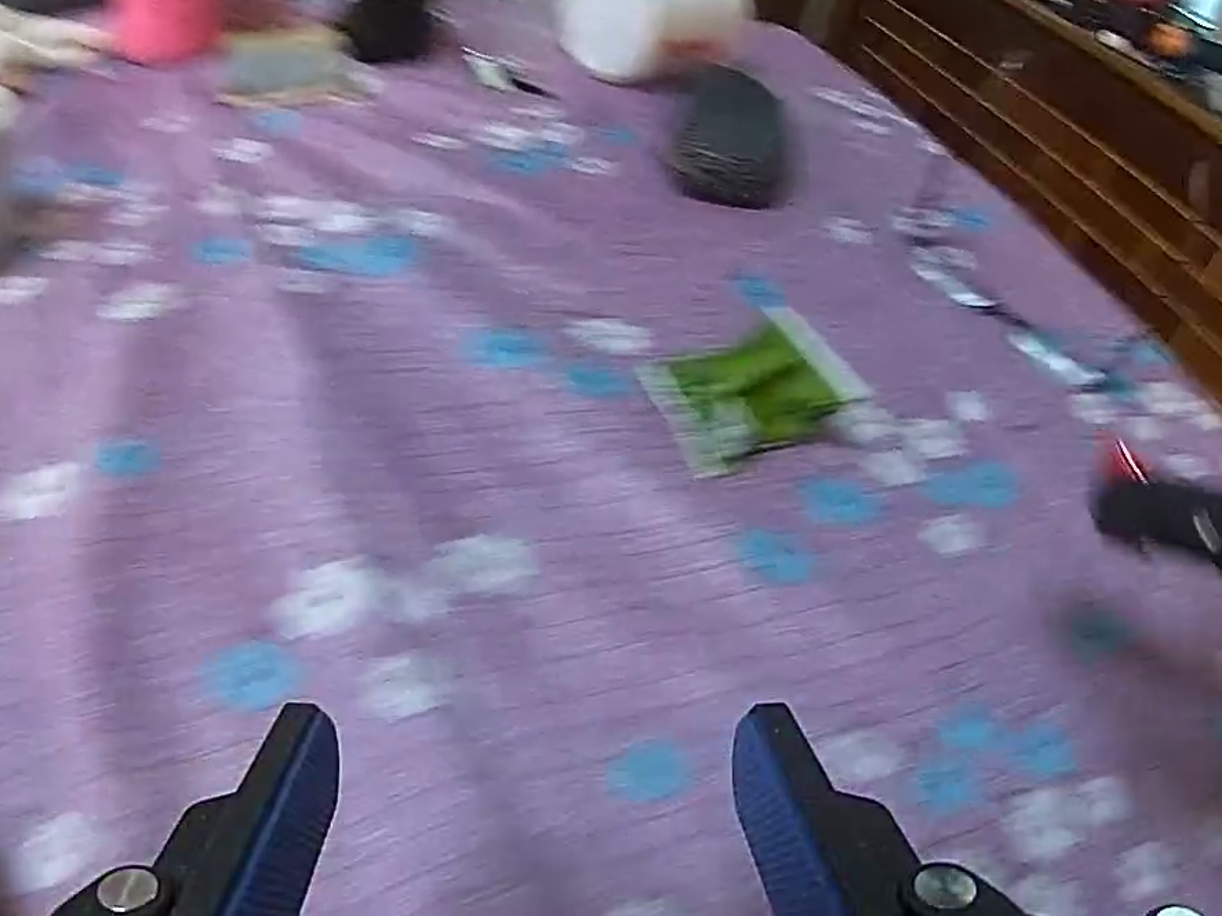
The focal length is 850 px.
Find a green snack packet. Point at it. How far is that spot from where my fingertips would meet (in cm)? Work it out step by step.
Where the fingertips would meet: at (535, 718), depth ~ 13.1 cm
Green snack packet: at (750, 392), depth ~ 29.0 cm
Ahead = object depth - fingertip depth = 29.0 - 13.1 = 15.9 cm
Right of the fingertips ~ 7.5 cm
Down from the fingertips ~ -7.1 cm
Straight-line distance = sqrt(ahead**2 + right**2 + down**2) = sqrt(15.9**2 + 7.5**2 + (-7.1)**2) = 19.0 cm
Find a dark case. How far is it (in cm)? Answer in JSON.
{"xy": [730, 137], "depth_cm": 41.4}
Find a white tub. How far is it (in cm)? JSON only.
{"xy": [654, 13], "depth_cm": 46.6}
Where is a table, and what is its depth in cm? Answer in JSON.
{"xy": [406, 426], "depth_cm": 28.2}
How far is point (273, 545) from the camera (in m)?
0.243
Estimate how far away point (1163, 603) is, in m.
0.279
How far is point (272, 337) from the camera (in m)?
0.299
